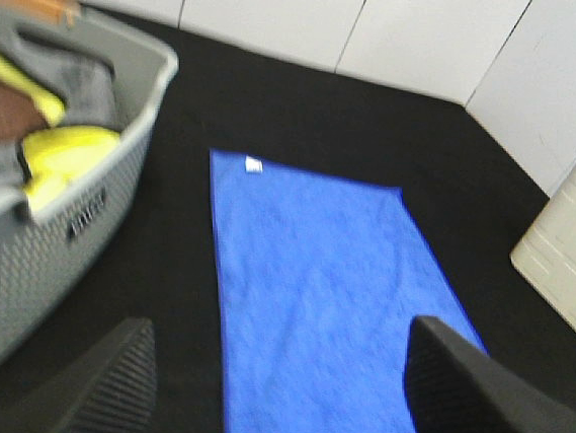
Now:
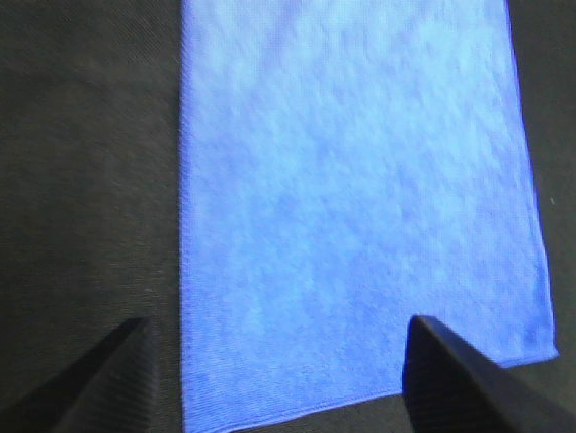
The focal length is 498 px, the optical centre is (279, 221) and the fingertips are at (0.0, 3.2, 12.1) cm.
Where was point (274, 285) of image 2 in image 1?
out of view
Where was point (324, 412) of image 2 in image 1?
out of view
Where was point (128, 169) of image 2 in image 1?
out of view
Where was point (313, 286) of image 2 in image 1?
out of view
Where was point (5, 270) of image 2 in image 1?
out of view
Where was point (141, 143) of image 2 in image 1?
[198, 420]
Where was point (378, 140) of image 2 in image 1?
[371, 401]
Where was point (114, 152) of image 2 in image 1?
[181, 428]
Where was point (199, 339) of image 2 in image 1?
out of view
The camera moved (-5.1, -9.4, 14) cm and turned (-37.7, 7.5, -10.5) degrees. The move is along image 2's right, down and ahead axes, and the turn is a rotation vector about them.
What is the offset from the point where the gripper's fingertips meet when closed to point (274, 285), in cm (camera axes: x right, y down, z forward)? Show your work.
Match in image 1: out of view, so can't triangulate
Estimated depth ~ 29.0 cm
Right of the camera = (x - centre x) * depth / focal length = (274 - 279) * 29.0 / 498 = -0.3 cm
Down from the camera = (y - centre y) * depth / focal length = (285 - 221) * 29.0 / 498 = 3.7 cm
Offset = (right, down, depth) - fingertips = (-0.3, 3.7, 29.0) - (0.0, 3.2, 12.1) = (-0.3, 0.5, 16.9) cm
Between the fingers? no
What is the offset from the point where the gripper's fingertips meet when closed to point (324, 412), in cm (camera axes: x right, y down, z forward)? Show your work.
Match in image 1: out of view, so can't triangulate
Estimated depth ~ 29.4 cm
Right of the camera = (x - centre x) * depth / focal length = (324 - 279) * 29.4 / 498 = 2.7 cm
Down from the camera = (y - centre y) * depth / focal length = (412 - 221) * 29.4 / 498 = 11.3 cm
Offset = (right, down, depth) - fingertips = (2.7, 11.3, 29.4) - (0.0, 3.2, 12.1) = (2.7, 8.1, 17.3) cm
Between the fingers? no
